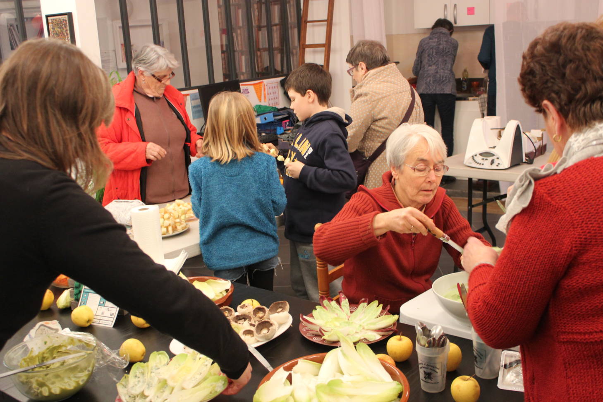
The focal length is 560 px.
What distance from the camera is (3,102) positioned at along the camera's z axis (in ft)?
3.43

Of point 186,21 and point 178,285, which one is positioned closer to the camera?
point 178,285

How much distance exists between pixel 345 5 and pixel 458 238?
18.0ft

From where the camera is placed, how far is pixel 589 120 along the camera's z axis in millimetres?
1040

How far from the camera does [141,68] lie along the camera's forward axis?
3.07 metres

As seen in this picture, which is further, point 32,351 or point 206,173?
point 206,173

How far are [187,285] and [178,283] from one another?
35 millimetres

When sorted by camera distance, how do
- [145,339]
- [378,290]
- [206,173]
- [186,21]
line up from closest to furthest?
1. [145,339]
2. [378,290]
3. [206,173]
4. [186,21]

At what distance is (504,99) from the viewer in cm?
532

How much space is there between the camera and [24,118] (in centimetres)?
104

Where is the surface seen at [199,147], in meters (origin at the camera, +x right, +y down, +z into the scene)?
(-0.60, -0.32, 3.29)

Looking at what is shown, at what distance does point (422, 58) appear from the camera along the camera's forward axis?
22.0ft

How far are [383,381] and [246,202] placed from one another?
1.46m

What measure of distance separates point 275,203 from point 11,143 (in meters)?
1.66

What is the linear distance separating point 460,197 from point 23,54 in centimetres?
568

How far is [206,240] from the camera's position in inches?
100

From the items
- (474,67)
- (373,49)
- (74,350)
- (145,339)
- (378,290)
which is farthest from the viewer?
(474,67)

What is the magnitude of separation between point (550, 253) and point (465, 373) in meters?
0.53

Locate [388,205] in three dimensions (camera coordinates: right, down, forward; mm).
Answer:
(325, 16, 2096)

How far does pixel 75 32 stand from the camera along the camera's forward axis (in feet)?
14.7

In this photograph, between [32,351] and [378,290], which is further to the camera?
[378,290]

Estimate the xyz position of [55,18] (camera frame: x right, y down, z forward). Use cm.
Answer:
(-197, -146, 447)

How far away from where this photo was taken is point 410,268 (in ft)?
6.84
